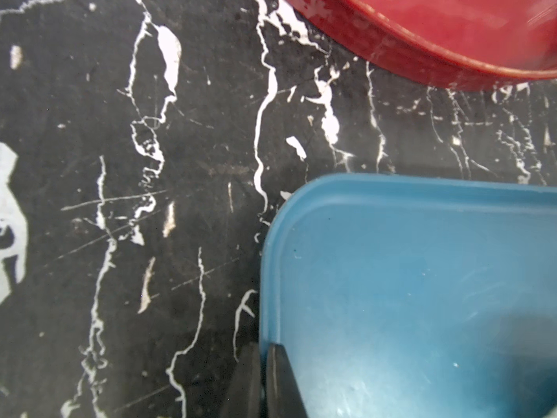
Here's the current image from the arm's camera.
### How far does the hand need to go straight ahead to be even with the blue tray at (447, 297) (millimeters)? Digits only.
23

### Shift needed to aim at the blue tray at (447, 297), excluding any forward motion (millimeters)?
right 78 and up 5

